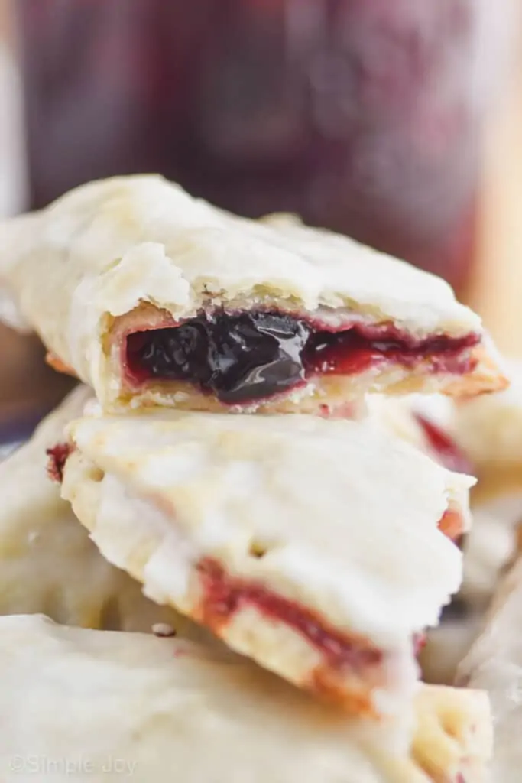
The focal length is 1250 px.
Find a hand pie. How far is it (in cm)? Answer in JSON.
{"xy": [279, 537], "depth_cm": 20.6}
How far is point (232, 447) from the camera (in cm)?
22.7
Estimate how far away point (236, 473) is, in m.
0.22
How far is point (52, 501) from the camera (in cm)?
26.4
